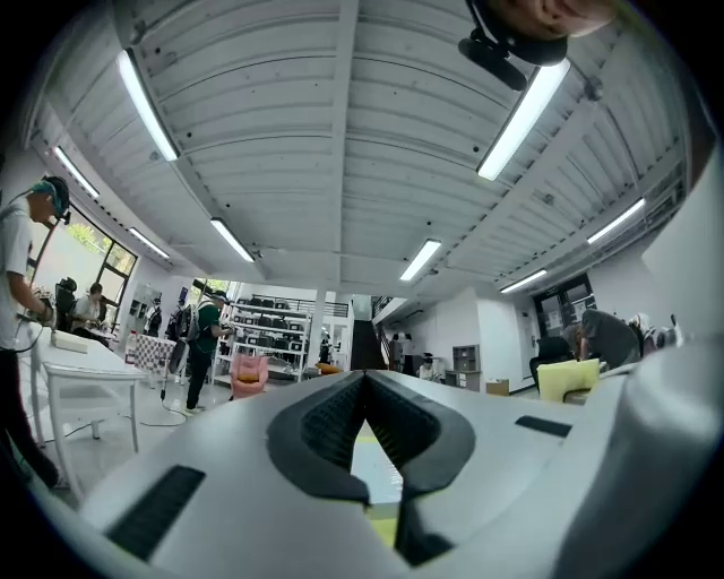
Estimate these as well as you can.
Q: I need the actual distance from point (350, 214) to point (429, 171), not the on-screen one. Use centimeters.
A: 112.7 cm
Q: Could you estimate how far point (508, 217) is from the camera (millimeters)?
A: 1874 mm
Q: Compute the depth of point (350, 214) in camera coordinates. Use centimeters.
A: 220.0 cm
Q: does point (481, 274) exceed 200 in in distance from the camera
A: No
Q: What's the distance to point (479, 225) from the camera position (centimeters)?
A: 209.7 cm
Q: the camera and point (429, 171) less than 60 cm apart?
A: No
